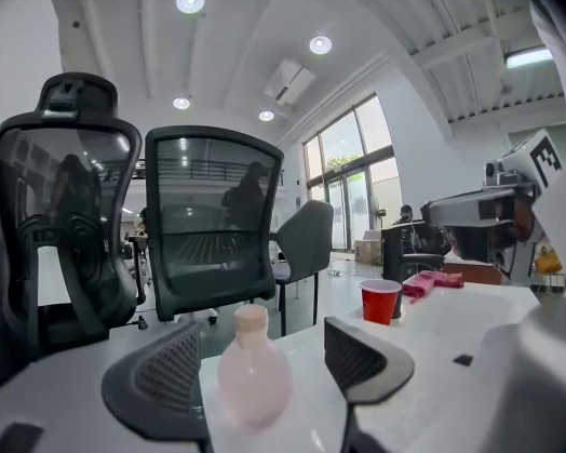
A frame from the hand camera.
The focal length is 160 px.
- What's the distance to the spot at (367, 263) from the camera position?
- It's about 333.6cm away.
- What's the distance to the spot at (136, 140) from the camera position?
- It's about 33.4cm away.
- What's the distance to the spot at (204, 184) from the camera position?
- It's about 48.2cm away.
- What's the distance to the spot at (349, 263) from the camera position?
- It's about 348.4cm away.
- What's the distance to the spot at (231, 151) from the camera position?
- It's about 49.5cm away.
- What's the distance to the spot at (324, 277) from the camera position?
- It's about 239.5cm away.
